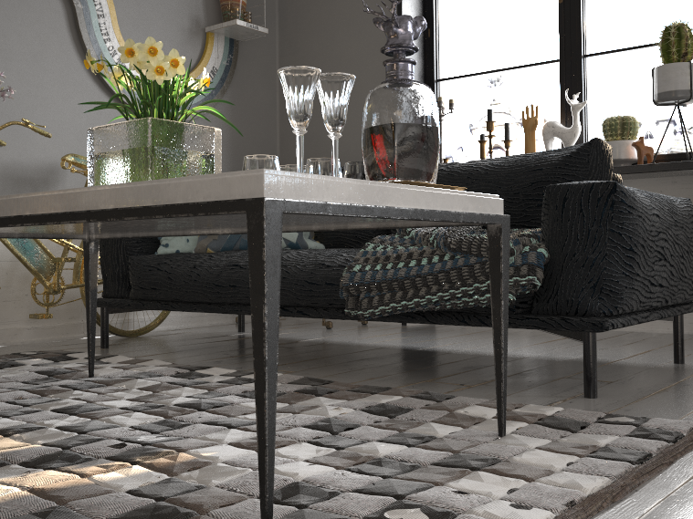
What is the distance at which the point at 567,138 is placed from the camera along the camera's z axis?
3.98 metres

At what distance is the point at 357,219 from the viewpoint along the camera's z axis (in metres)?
1.57

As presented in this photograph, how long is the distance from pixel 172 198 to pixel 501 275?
73 cm

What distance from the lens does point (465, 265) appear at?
7.51ft

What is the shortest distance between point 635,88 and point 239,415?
117 ft

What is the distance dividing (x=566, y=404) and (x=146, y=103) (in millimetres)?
1279

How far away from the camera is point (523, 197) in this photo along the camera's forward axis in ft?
9.24

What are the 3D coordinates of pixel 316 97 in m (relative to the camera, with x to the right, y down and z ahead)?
(-0.18, -0.99, 4.90)

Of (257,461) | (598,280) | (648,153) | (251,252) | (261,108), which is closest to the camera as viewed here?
(251,252)

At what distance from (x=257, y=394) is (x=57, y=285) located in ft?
9.04

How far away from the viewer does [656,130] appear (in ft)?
111

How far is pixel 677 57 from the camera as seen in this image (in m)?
3.57

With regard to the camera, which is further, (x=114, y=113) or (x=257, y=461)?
(x=114, y=113)

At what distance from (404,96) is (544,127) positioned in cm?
264

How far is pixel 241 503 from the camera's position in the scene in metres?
1.21

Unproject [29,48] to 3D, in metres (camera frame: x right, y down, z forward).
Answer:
(-1.49, -0.99, 3.76)

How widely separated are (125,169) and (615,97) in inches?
1414

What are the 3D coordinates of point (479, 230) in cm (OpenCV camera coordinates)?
(43, -9, 260)

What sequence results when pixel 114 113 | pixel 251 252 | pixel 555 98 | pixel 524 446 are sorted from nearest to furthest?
1. pixel 251 252
2. pixel 524 446
3. pixel 114 113
4. pixel 555 98

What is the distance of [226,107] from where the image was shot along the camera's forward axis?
4750 millimetres

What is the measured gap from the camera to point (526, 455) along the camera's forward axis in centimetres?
148

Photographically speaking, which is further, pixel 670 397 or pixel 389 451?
pixel 670 397
